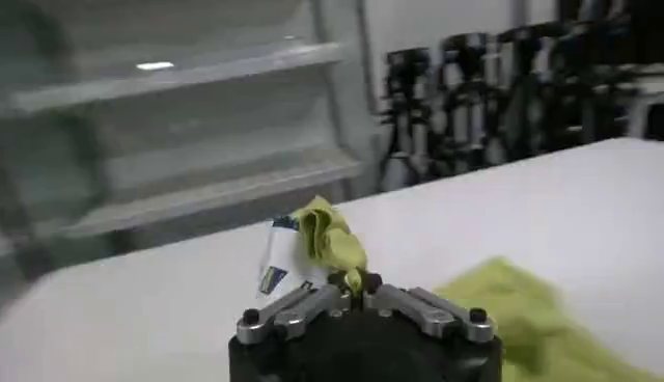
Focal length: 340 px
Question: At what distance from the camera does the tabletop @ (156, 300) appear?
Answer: 17.5 in

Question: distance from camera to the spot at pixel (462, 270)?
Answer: 16.0 in

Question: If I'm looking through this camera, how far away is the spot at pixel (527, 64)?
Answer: 52.8 in

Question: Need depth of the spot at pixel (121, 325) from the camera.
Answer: 16.0 in

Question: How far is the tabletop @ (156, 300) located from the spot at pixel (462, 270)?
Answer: 15.4 in

